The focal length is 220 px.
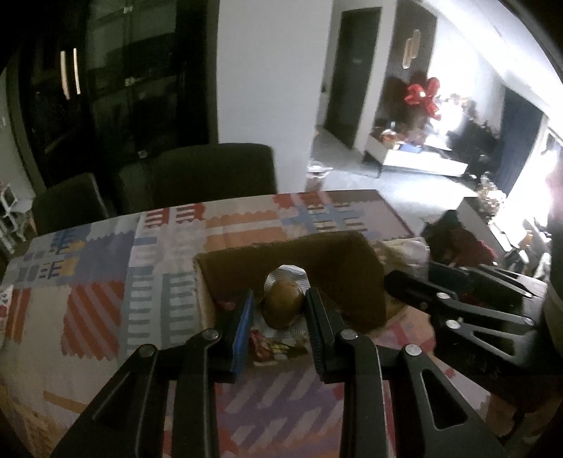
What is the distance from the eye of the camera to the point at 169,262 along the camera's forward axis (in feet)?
1.363

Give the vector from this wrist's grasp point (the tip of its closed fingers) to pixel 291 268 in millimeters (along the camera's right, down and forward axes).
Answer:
(8, -17, 2)

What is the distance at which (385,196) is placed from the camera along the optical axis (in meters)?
1.925

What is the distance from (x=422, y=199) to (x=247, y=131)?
6.469 ft

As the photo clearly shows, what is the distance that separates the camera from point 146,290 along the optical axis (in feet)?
1.196

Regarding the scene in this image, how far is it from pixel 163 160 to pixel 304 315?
620 millimetres

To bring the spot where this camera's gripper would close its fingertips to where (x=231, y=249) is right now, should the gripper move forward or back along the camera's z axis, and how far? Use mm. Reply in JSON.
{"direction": "forward", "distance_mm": 130}

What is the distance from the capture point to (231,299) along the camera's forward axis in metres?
0.347

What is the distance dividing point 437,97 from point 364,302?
118.16 inches

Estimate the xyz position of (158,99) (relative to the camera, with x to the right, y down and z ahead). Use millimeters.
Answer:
(-697, -807, 913)

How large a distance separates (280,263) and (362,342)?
0.238m

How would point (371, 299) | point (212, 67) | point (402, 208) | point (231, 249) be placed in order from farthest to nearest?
point (402, 208) → point (212, 67) → point (371, 299) → point (231, 249)

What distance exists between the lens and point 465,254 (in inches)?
18.91

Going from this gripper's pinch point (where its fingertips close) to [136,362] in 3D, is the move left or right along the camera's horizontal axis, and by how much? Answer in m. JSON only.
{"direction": "left", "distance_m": 0.052}

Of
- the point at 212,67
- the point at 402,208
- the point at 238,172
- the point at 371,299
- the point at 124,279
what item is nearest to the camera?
the point at 371,299

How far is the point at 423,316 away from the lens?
36.7 cm

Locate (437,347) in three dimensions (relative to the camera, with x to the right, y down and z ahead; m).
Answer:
(0.074, 0.050, 0.071)

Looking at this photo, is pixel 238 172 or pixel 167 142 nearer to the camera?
pixel 238 172

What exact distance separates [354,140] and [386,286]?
290.0cm

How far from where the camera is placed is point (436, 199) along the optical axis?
2.037 m

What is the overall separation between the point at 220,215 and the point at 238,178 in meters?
0.142

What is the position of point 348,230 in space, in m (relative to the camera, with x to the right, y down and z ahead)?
(0.101, -0.013, 0.302)

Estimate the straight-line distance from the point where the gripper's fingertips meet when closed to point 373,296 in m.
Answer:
0.212

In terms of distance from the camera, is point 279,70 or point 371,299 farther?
point 279,70

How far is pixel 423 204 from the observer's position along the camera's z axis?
6.326ft

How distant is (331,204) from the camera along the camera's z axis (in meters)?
0.588

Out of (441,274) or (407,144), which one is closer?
(441,274)
